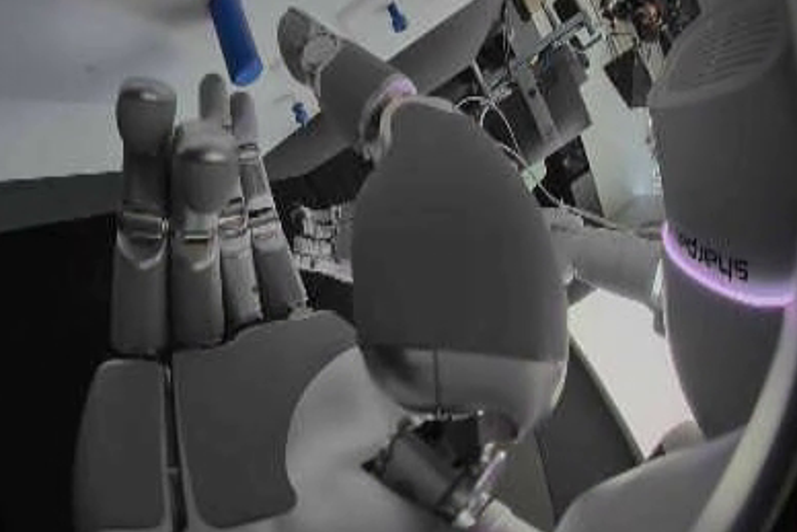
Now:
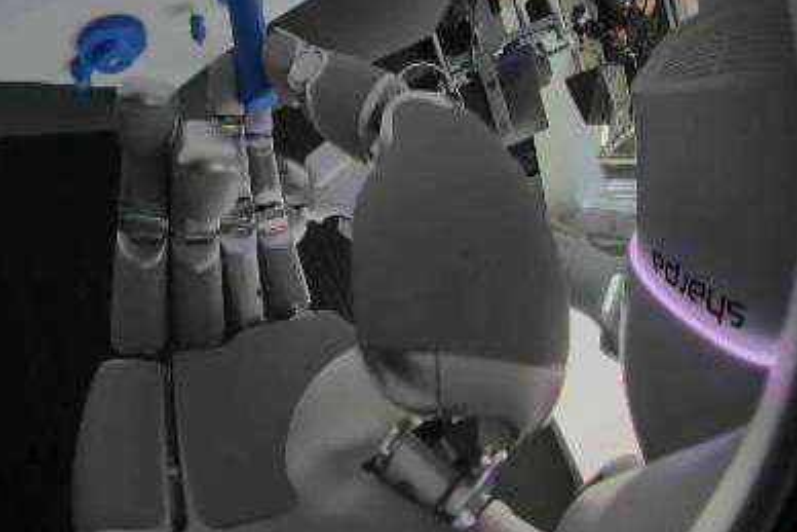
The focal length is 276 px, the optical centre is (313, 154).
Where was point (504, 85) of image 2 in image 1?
[543, 90]
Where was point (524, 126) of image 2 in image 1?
[569, 127]
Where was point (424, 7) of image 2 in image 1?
[465, 46]
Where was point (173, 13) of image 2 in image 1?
[278, 100]
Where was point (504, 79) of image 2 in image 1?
[543, 84]
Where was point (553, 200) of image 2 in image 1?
[606, 193]
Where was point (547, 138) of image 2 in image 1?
[593, 134]
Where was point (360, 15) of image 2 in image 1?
[414, 68]
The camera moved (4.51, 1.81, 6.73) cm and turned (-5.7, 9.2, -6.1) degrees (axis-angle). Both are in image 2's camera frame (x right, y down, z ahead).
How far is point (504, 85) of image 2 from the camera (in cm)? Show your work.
In image 1: (543, 90)
Lens distortion: too large to triangulate
Estimated depth ≈ 110.7 cm
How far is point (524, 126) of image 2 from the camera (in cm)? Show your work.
In image 1: (569, 127)
Lens distortion: too large to triangulate
Estimated depth ≈ 106.8 cm
